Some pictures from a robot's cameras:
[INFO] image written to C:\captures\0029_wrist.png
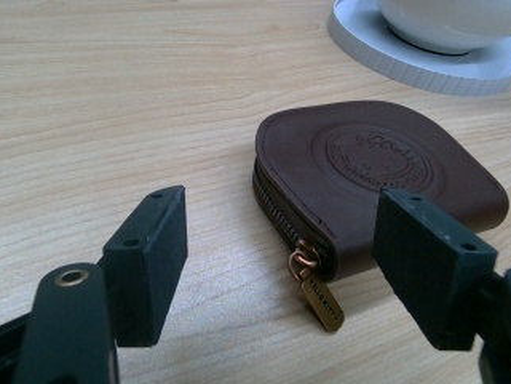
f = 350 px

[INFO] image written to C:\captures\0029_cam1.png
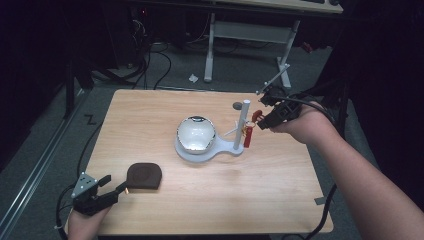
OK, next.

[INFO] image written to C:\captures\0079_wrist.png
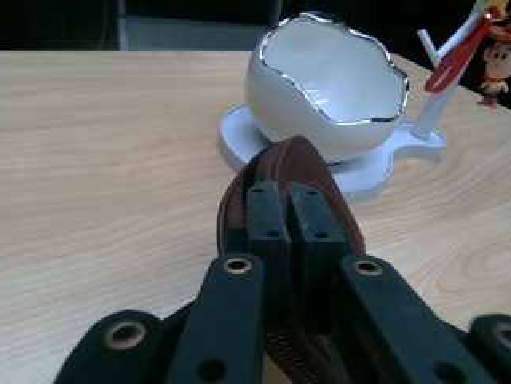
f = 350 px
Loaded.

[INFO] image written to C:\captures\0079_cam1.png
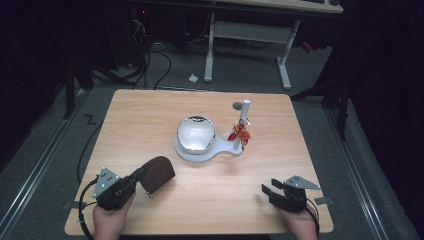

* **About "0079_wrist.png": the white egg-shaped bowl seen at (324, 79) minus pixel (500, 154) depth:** -0.077 m
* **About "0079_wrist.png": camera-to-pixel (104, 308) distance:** 0.185 m
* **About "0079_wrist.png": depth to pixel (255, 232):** 0.080 m
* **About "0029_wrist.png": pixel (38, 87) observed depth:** 0.201 m
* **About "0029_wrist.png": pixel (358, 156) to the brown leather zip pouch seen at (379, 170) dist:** 0.011 m
